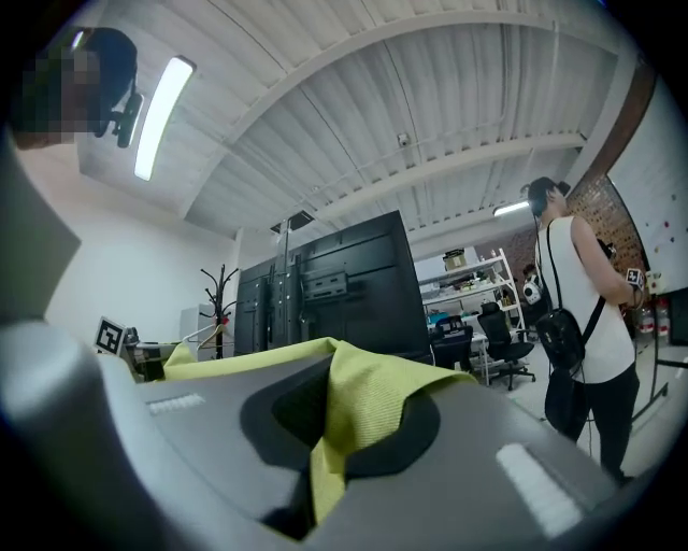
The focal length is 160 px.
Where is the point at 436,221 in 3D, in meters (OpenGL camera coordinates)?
(1.786, 1.015, -2.811)

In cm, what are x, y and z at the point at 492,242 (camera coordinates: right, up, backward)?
(305.5, 63.7, -262.4)

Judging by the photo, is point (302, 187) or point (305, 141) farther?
point (302, 187)

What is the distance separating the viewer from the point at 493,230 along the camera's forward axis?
2445 millimetres

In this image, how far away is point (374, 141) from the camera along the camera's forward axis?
1365 mm

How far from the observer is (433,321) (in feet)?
7.76

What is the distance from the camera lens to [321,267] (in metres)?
0.73

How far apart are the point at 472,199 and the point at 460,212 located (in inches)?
14.68

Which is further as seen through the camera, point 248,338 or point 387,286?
point 248,338

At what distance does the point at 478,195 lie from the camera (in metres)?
2.06

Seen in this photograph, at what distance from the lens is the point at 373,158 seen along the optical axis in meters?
1.56

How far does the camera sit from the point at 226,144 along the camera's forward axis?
0.99 meters

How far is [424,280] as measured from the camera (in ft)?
9.03

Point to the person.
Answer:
(583,320)

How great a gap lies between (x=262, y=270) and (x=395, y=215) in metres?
0.84

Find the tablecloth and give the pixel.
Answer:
(371, 404)

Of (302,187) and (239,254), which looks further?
(239,254)

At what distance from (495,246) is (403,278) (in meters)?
3.54

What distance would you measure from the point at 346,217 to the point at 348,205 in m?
0.50
